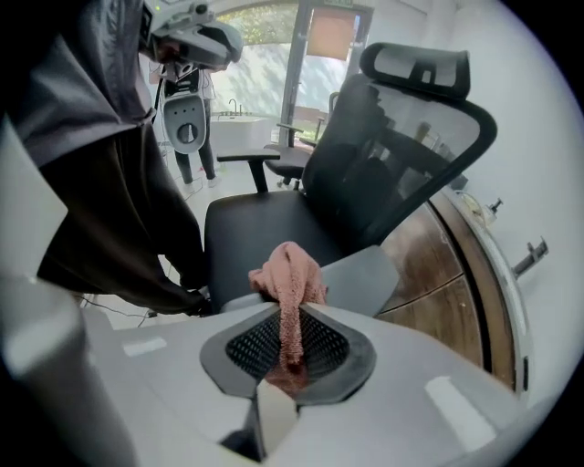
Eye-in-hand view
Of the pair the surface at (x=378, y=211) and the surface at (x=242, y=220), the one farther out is the surface at (x=242, y=220).
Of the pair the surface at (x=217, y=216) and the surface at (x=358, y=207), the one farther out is the surface at (x=217, y=216).
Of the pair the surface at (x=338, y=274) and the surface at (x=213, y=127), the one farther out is the surface at (x=213, y=127).
